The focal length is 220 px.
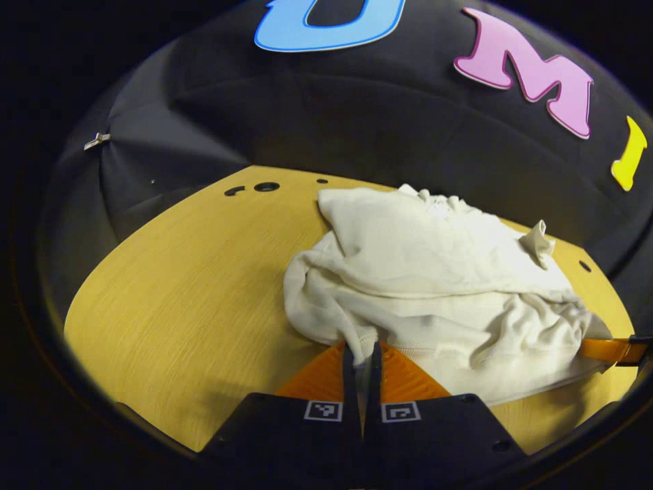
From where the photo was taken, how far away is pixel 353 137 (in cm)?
39.3

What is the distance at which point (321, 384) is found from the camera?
82mm

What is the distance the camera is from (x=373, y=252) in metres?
0.242

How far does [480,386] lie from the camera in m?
0.103

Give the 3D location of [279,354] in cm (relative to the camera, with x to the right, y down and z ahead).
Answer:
(-4.2, 10.0, 15.4)

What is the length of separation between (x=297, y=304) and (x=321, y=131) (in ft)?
1.286

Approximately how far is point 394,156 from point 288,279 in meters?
0.358

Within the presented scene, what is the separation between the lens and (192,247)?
267mm

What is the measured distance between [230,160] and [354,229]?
46.7cm

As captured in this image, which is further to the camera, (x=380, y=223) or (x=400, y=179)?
(x=400, y=179)

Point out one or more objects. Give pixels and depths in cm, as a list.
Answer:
- garment (434, 272): 22.1 cm
- table (189, 286): 20.9 cm

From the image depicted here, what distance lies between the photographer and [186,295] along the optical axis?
0.197m

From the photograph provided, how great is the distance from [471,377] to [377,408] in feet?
0.380

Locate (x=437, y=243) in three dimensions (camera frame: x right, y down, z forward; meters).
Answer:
(0.150, -0.003, 0.268)

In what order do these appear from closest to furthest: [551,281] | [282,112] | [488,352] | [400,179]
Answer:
[488,352] < [551,281] < [282,112] < [400,179]

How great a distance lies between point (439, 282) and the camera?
0.207 metres

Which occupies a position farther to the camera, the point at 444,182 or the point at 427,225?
the point at 444,182

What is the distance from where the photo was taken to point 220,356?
0.483 feet
